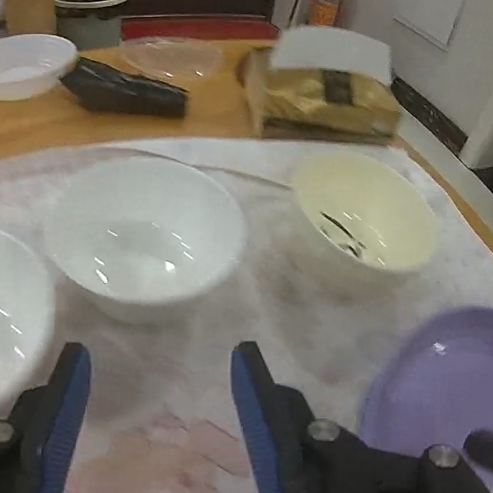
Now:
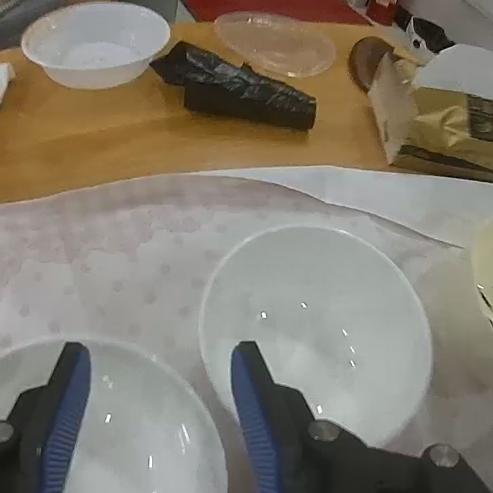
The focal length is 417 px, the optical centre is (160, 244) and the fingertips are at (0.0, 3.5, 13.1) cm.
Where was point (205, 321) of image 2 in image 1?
[60, 236]
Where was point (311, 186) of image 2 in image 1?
[176, 152]
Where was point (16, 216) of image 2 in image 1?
out of view
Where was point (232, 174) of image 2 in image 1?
[108, 145]
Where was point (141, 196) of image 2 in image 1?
[39, 168]
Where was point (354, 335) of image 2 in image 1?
[193, 246]
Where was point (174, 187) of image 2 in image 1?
[64, 160]
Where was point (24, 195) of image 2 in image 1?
out of view
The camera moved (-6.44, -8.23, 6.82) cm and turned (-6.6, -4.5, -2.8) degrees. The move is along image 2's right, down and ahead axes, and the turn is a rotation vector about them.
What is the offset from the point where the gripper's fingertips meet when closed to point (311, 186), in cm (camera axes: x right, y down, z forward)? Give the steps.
Match in image 1: (176, 152)
Lens distortion: too large to triangulate
Depth by eye ≈ 29.3 cm
Right of the camera ≈ 11.2 cm
Down from the camera ≈ -4.3 cm
Offset = (right, down, depth) - fingertips = (11.2, -4.3, 29.3) - (0.0, 3.5, 13.1) = (11.2, -7.8, 16.2) cm
Between the fingers? no
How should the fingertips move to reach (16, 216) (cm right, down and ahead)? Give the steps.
Match in image 1: out of view, so can't triangulate
Depth by eye ≈ 26.5 cm
Right of the camera ≈ -9.6 cm
Down from the camera ≈ -1.8 cm
Offset = (right, down, depth) - fingertips = (-9.6, -1.8, 26.5) - (0.0, 3.5, 13.1) = (-9.6, -5.3, 13.4) cm
Between the fingers? no
